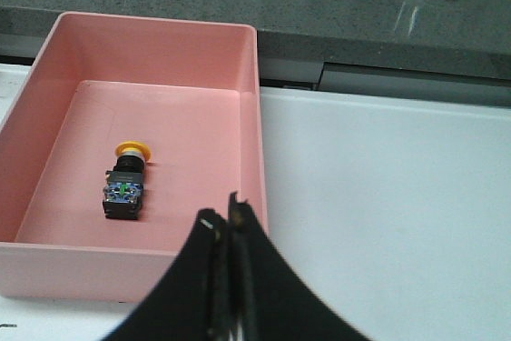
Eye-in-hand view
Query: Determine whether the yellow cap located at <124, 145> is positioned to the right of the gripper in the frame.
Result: No
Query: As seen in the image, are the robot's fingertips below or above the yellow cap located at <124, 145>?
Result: The robot's fingertips appear below the yellow cap located at <124, 145> in the image.
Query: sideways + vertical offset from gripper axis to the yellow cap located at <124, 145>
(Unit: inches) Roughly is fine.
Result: Move 4 inches to the left and 5 inches down.
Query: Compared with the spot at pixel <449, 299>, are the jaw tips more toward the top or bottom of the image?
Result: The jaw tips are closer to the top edge than the spot at pixel <449, 299>.
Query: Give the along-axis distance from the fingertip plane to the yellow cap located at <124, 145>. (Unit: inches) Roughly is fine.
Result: That'd be 13 inches.
